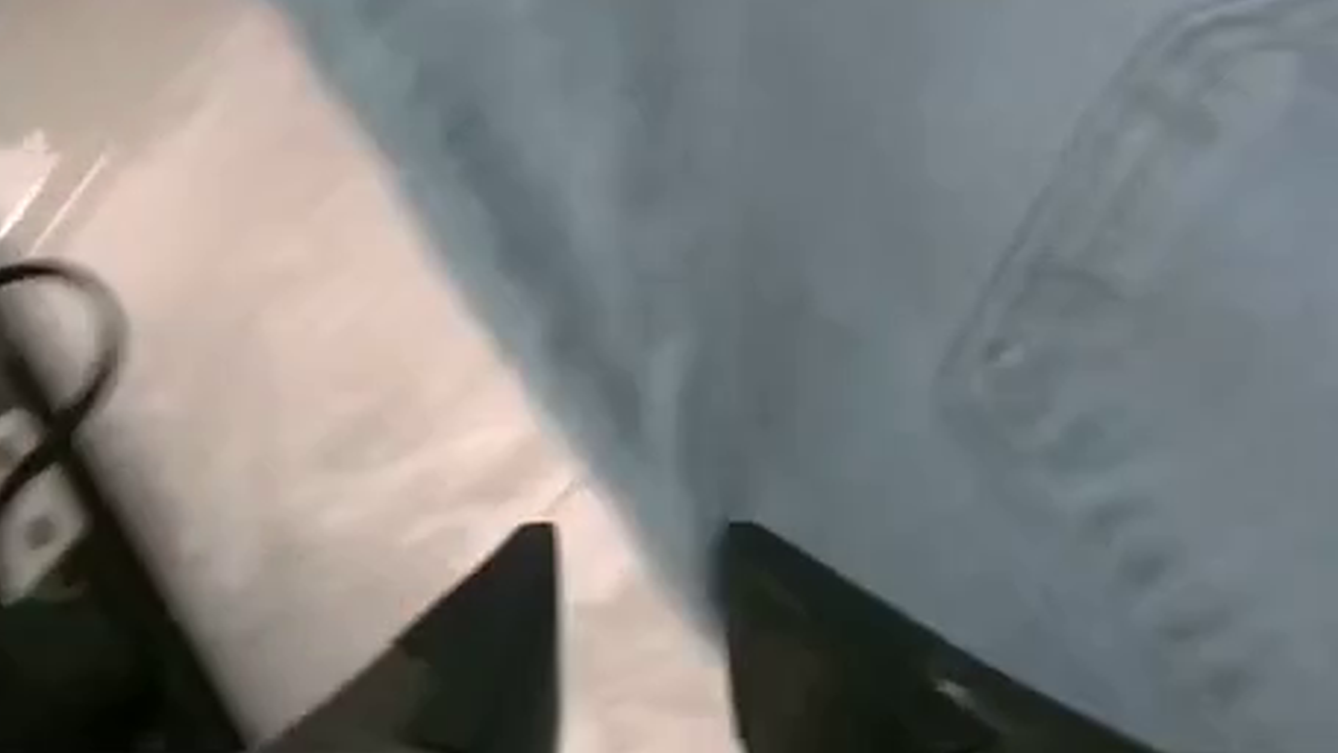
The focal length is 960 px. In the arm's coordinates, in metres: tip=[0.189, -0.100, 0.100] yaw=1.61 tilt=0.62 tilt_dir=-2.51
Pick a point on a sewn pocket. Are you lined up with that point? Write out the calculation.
Sewn pocket: at (1210, 383)
Going straight down, the gripper lands at: (780, 564)
Error right in the picture: about 0.081 m
Error up in the picture: about 0.033 m
Picture right, in the arm's axes = (cos(yaw), sin(yaw)) = (cos(1.61), sin(1.61)) = (-0.039, 0.999)
Picture up, in the arm's axes = (-sin(yaw), cos(yaw)) = (-0.999, -0.039)
Move = error right * picture right + error up * picture up = 0.081 * (-0.039, 0.999) + 0.033 * (-0.999, -0.039) = (-0.036, 0.080) m
Goal = tip + move = (0.189, -0.100) + (-0.036, 0.080) = (0.153, -0.020) m
Length of the move = sqrt((-0.036)^2 + 0.080^2) = 0.088 m
Lined up (within 0.02 m)? 0.088 >= 0.02, so no
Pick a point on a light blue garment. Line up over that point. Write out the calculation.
Light blue garment: at (942, 172)
Going straight down, the gripper lands at: (780, 564)
Error right in the picture: about 0.038 m
Error up in the picture: about 0.082 m
Picture right, in the arm's axes = (cos(yaw), sin(yaw)) = (cos(1.61), sin(1.61)) = (-0.039, 0.999)
Picture up, in the arm's axes = (-sin(yaw), cos(yaw)) = (-0.999, -0.039)
Move = error right * picture right + error up * picture up = 0.038 * (-0.039, 0.999) + 0.082 * (-0.999, -0.039) = (-0.083, 0.035) m
Goal = tip + move = (0.189, -0.100) + (-0.083, 0.035) = (0.106, -0.065) m
Length of the move = sqrt((-0.083)^2 + 0.035^2) = 0.090 m
Lined up before the move (within 0.02 m)? 0.090 >= 0.02, so no
